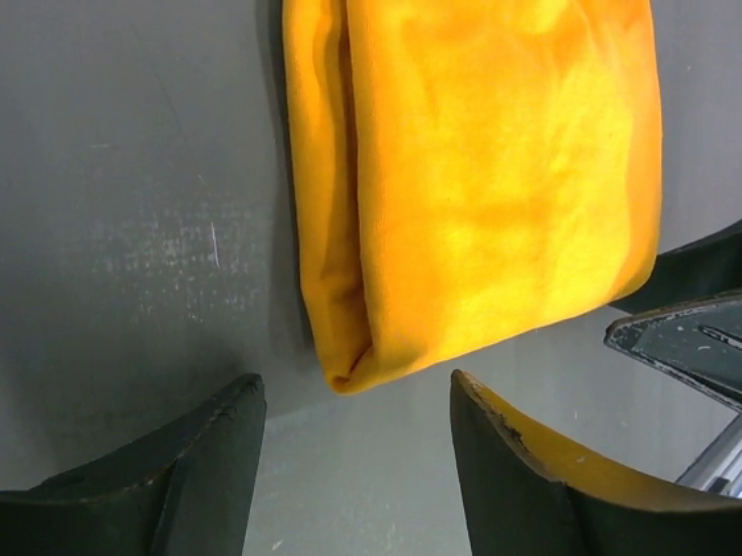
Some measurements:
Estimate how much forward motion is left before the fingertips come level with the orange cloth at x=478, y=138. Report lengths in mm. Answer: About 61 mm
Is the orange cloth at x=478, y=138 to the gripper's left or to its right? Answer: Right
